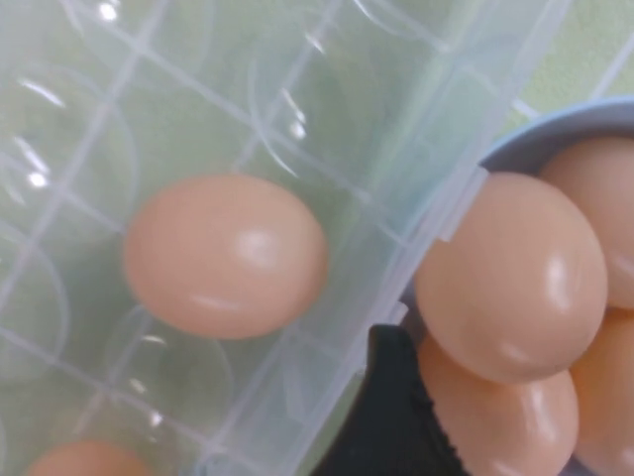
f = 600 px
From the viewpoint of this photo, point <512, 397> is 15.7 centimeters away.
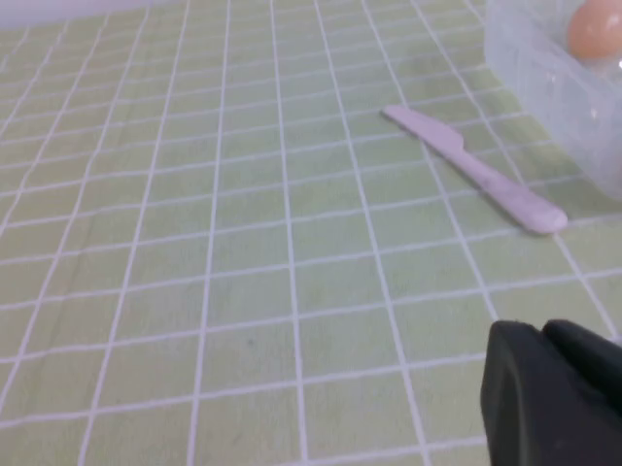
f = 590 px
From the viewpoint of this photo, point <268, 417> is 25.7 centimeters away.
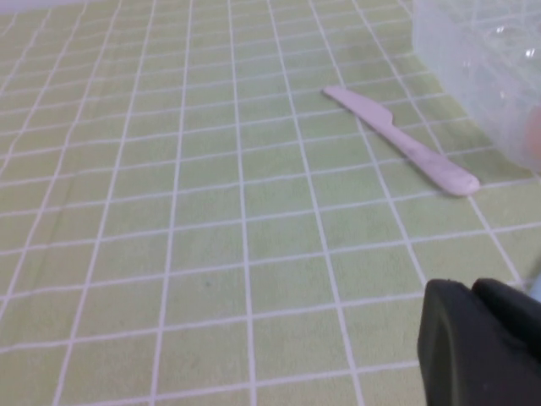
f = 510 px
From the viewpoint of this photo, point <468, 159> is 35.3 centimeters away.
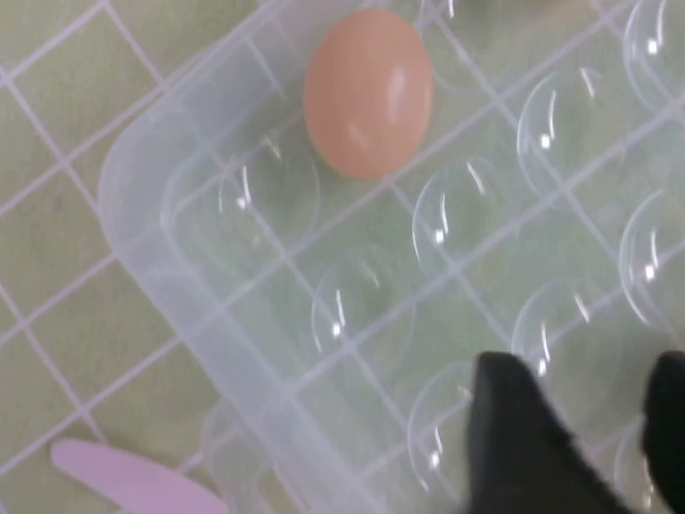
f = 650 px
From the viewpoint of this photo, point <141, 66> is 25.6 centimeters away.
